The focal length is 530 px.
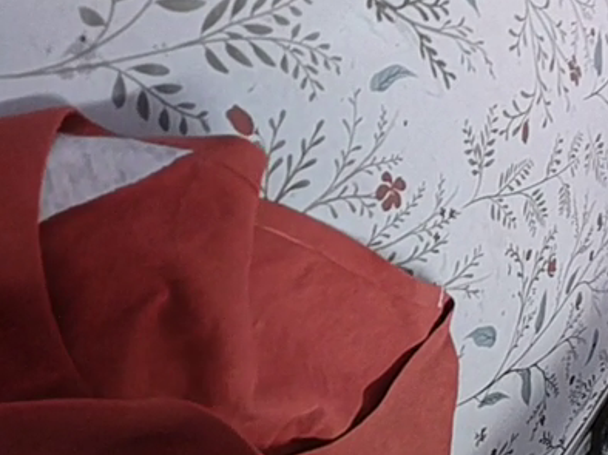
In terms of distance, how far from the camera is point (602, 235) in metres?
0.319

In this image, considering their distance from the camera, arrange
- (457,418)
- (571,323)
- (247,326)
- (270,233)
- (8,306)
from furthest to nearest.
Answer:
(571,323), (457,418), (270,233), (247,326), (8,306)

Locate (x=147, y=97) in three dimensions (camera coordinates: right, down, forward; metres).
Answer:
(-0.037, -0.031, 0.120)

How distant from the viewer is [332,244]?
158 mm

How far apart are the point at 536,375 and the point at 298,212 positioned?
0.652 ft

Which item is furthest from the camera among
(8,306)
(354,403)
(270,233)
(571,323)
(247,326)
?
(571,323)

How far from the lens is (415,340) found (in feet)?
0.606

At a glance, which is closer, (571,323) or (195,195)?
(195,195)

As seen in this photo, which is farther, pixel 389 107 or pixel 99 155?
pixel 389 107

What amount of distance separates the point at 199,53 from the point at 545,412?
286 millimetres

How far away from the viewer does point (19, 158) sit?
0.091 m

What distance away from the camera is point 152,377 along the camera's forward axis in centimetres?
11.1

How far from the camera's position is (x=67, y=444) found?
0.287 feet

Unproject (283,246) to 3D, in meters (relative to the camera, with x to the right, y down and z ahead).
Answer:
(-0.006, 0.005, 0.147)

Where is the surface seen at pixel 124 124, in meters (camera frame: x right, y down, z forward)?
(-0.042, -0.024, 0.117)

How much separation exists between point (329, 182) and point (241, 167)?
0.053 m

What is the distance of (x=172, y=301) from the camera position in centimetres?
11.0

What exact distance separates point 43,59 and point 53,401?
7.3 centimetres

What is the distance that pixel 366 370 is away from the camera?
0.558ft

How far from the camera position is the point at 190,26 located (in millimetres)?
125

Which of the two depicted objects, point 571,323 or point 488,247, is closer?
point 488,247

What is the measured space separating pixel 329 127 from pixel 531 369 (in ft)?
0.633

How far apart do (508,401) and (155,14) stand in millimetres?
241
